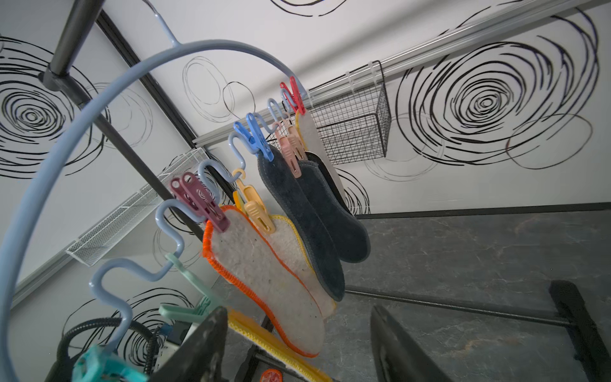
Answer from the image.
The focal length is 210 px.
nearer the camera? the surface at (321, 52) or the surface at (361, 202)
It looks like the surface at (321, 52) is nearer.
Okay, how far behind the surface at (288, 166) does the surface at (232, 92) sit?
Approximately 41.7 cm.
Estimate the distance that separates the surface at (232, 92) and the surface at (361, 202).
About 54.0 cm, straight-line.
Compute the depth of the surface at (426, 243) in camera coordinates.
Its depth is about 54.2 cm.
